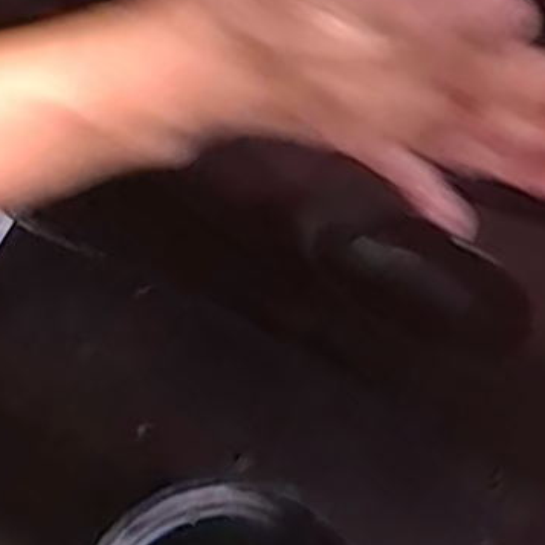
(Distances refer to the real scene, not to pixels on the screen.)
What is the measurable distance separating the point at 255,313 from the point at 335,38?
0.538 m

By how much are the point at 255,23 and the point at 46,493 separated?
92.0 cm

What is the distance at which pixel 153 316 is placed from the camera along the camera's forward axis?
1.277m

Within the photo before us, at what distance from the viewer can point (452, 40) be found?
1.330 feet

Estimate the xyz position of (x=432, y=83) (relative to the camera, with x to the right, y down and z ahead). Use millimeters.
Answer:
(60, -71, 421)

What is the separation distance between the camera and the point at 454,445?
1203mm

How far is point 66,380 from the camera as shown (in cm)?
127.7

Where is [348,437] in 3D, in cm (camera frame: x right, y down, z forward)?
(8.6, 18.8, 122.6)

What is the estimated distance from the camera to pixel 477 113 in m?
0.428

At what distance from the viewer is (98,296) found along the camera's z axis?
1281mm

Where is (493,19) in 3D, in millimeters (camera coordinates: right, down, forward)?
(78, -90, 397)

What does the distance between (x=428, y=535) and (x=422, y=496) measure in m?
0.043

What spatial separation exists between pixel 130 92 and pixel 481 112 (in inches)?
5.31

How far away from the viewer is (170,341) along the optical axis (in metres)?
1.273

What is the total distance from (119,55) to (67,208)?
541 mm

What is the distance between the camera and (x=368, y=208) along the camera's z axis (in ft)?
2.415

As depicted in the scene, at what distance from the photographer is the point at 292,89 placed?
0.428 metres

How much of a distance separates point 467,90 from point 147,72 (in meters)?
0.122
